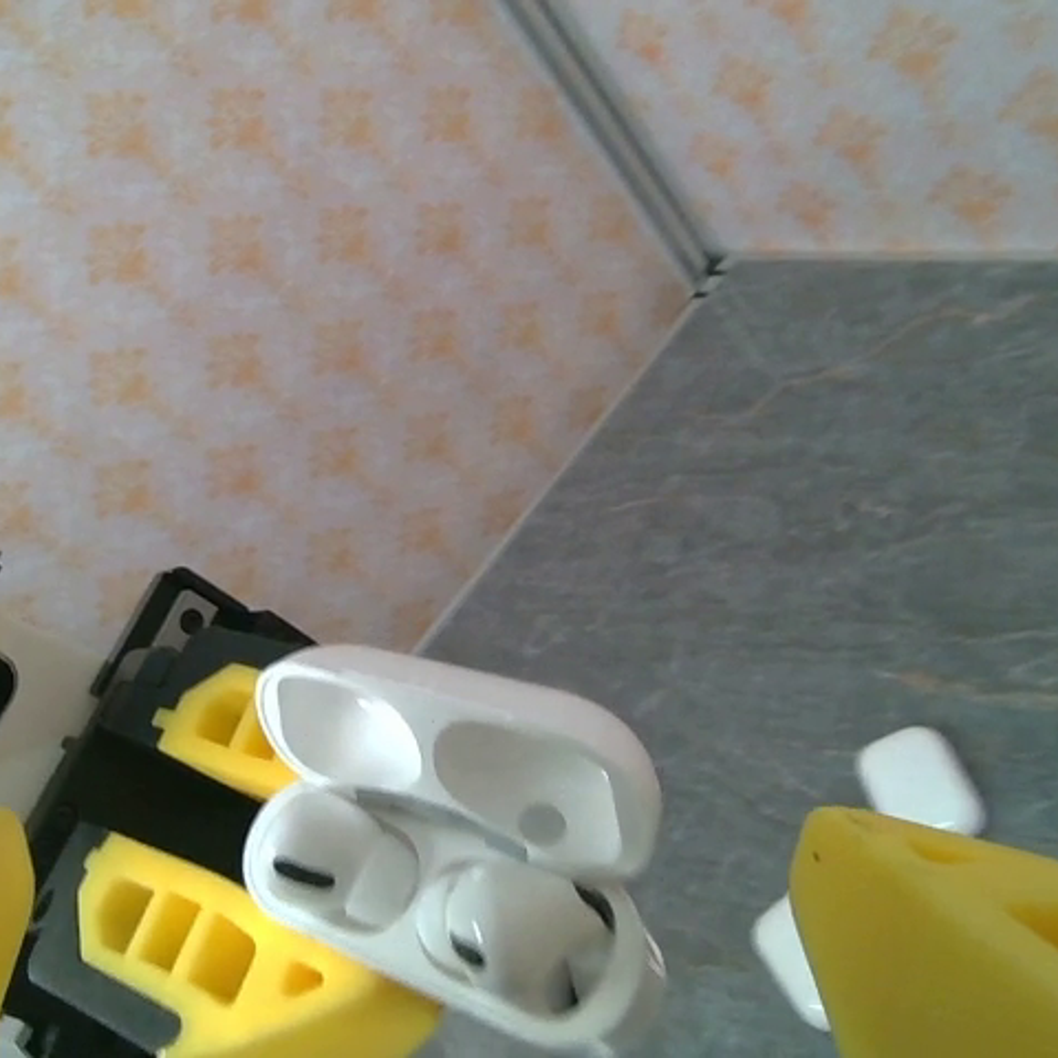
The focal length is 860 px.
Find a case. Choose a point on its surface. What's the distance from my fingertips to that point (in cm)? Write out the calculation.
Where the fingertips would meet: at (411, 845), depth ≈ 9.3 cm
Case: at (455, 849), depth ≈ 11.5 cm
Forward = object depth - fingertip depth = 11.5 - 9.3 = 2.2 cm
Right of the fingertips ≈ 0.6 cm
Down from the fingertips ≈ 0.9 cm
Distance = sqrt(forward^2 + right^2 + down^2) = sqrt(2.2^2 + 0.6^2 + 0.9^2) = 2.5 cm
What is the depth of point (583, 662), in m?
0.65
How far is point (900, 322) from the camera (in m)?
0.63
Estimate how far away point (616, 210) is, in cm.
85.1
